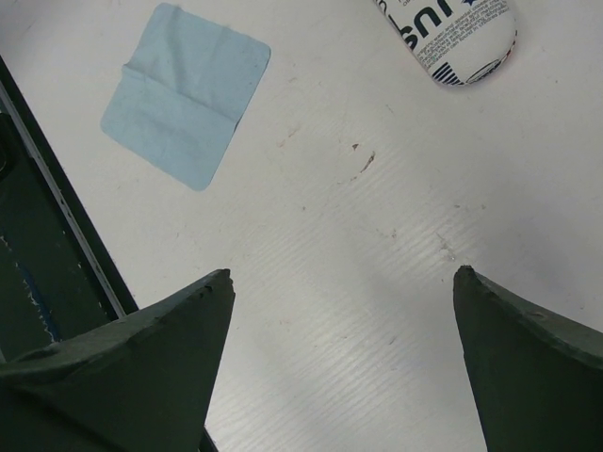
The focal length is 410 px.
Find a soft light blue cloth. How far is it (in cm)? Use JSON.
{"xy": [193, 71], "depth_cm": 35.4}
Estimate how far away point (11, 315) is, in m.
0.40
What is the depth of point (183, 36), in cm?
36.0
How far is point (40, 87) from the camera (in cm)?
41.5
